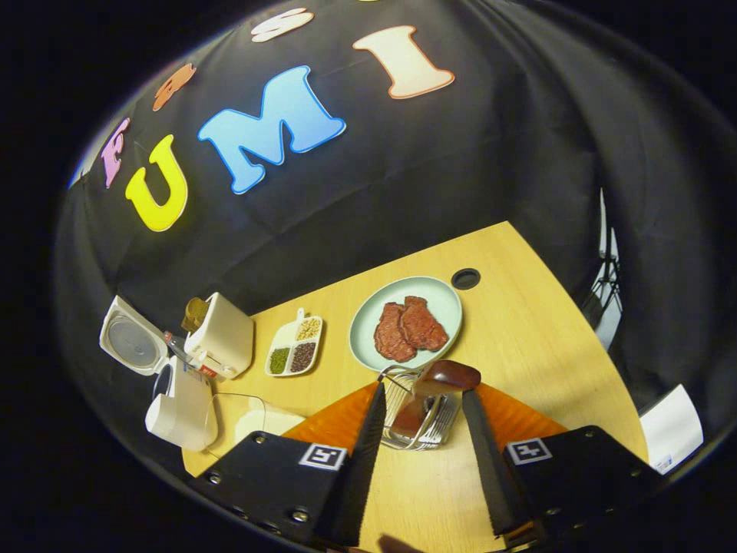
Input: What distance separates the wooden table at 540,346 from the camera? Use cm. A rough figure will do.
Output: Approximately 25 cm.
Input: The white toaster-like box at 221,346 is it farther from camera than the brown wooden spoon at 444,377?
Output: Yes
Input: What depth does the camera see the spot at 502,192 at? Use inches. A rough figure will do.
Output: Maybe 20 in.
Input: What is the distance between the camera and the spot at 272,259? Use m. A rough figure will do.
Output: The spot at 272,259 sits about 0.69 m away.
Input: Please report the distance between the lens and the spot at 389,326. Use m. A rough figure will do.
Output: The camera is 0.39 m from the spot at 389,326.
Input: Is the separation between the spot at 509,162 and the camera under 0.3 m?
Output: No
